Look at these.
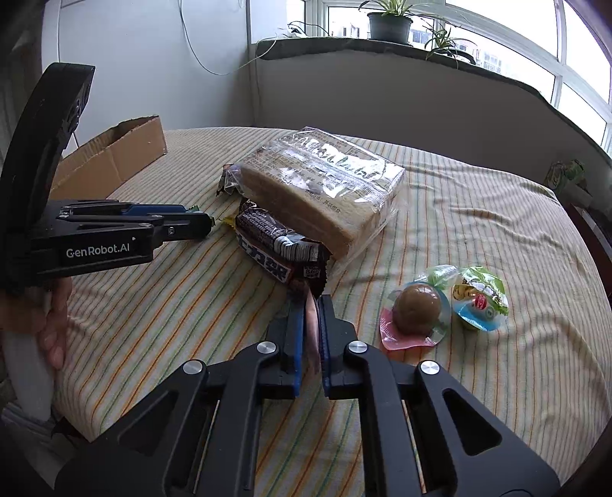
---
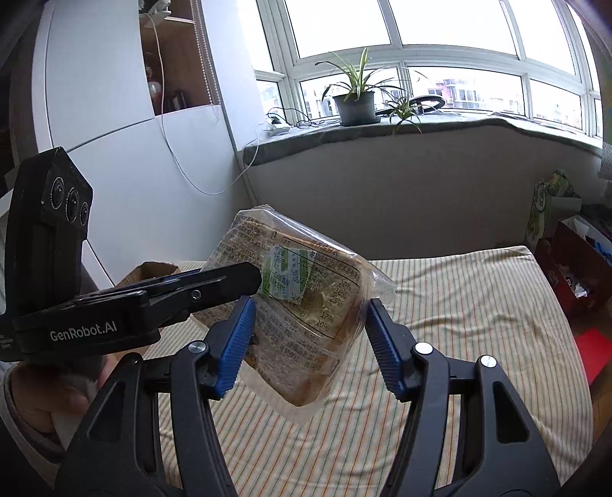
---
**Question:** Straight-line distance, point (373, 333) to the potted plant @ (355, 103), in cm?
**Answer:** 76.5 centimetres

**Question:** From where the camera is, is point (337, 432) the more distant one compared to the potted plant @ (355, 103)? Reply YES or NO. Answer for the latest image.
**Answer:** NO

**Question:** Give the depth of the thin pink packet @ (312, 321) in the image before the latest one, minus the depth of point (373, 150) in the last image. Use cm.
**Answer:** -55.9 centimetres

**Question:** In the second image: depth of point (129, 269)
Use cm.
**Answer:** 43.5 centimetres

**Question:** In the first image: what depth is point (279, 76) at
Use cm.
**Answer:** 62.7 centimetres

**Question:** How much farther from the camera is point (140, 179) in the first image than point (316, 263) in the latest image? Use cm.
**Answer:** 12.6 centimetres

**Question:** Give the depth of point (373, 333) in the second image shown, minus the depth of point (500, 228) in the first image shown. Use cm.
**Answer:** -7.6 centimetres

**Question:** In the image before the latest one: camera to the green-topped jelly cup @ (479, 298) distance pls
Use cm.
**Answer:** 10.2 centimetres

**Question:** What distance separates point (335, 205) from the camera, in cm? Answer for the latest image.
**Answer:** 79.6 centimetres

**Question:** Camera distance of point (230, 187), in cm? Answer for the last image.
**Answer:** 80.4 centimetres

